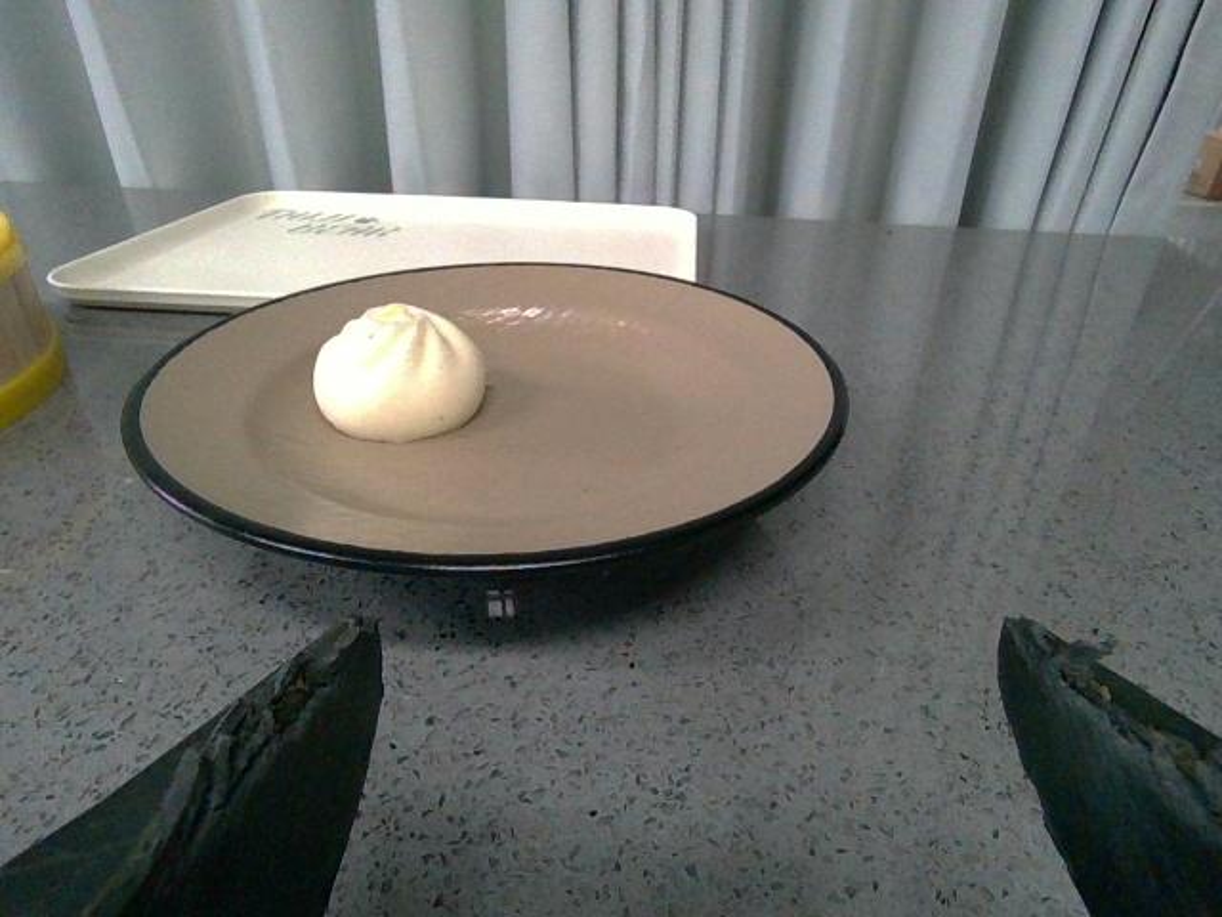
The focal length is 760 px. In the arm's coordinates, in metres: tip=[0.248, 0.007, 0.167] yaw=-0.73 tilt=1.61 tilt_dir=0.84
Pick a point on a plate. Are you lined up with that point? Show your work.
Plate: pixel (655, 409)
Where the gripper would land if lowered vertically: below the image
Offset right in the image: about 0.007 m
Offset up in the image: about 0.181 m
Image right, in the arm's axes = (cos(yaw), sin(yaw)) = (cos(-0.73), sin(-0.73)) = (0.745, -0.667)
Image up, in the arm's axes = (-sin(yaw), cos(yaw)) = (0.667, 0.745)
Move = offset right * image right + offset up * image up = 0.007 * (0.745, -0.667) + 0.181 * (0.667, 0.745) = (0.126, 0.130) m
Target = tip + move = (0.248, 0.007) + (0.126, 0.130) = (0.374, 0.137) m
Length of the move = sqrt(0.126^2 + 0.130^2) = 0.181 m
Lined up (within 0.02 m)? 0.181 >= 0.02, so no
